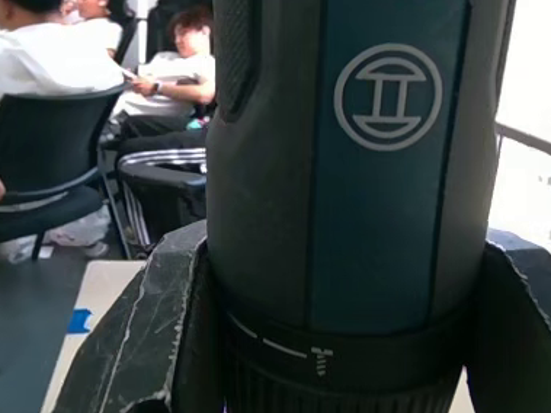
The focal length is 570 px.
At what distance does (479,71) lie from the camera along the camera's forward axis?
6.1 cm

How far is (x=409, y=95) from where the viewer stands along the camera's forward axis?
0.060 metres

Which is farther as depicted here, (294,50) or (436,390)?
(436,390)

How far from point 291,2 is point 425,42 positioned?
0.015 m

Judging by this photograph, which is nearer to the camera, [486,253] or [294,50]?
[294,50]

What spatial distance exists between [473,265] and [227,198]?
0.033 metres

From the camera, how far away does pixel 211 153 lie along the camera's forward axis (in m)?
0.073

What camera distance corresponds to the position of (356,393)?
2.98 inches

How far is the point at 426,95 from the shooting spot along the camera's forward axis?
2.37 inches

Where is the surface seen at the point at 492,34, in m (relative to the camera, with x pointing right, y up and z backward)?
(0.024, 0.019, -0.060)

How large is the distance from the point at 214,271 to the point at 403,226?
0.028 meters

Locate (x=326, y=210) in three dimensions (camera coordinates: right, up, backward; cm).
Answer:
(0.6, 0.0, -6.5)

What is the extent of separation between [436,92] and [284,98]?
0.054ft

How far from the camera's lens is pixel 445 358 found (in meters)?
0.078

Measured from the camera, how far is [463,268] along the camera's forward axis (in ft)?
0.238

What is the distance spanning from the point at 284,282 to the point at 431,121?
0.026 m

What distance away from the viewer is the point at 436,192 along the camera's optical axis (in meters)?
0.065

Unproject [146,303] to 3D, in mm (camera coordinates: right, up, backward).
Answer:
(-16, -12, -71)

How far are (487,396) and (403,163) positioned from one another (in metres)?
0.039

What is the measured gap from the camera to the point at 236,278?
0.075 meters
